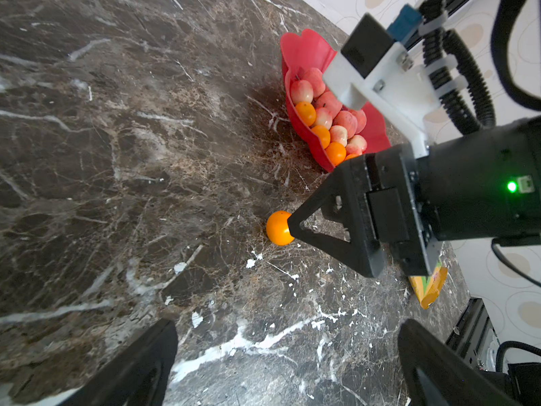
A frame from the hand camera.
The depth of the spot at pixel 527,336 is 52 cm.
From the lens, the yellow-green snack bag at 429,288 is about 38 cm away.
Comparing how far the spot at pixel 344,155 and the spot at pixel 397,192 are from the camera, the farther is the spot at pixel 344,155.
